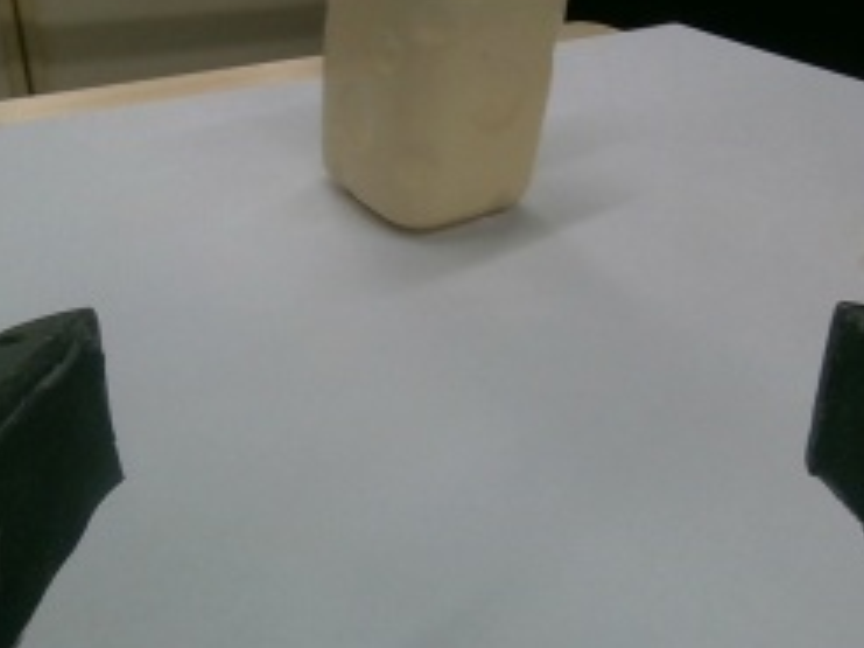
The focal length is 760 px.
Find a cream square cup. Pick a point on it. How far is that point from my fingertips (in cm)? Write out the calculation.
Where the fingertips would meet: pixel (450, 337), depth ≈ 11.4 cm
Cream square cup: pixel (438, 43), depth ≈ 28.4 cm
Ahead = object depth - fingertip depth = 28.4 - 11.4 = 17.0 cm
Right of the fingertips ≈ 1.0 cm
Down from the fingertips ≈ -9.9 cm
Distance = sqrt(ahead^2 + right^2 + down^2) = sqrt(17.0^2 + 1.0^2 + (-9.9)^2) = 19.7 cm
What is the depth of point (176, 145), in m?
0.40
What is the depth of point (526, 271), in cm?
31.9
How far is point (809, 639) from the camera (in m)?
0.18
